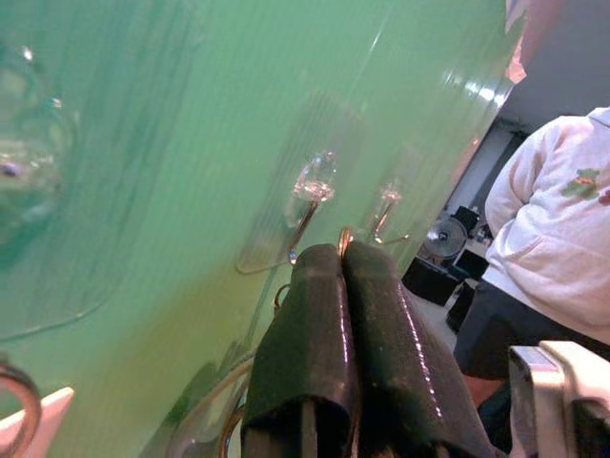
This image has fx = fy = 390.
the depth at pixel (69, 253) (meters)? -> 0.063 m
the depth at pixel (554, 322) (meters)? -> 0.858 m
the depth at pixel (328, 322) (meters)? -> 0.066 m
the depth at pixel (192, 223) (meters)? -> 0.084 m
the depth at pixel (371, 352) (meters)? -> 0.062 m
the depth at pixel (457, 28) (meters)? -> 0.156 m
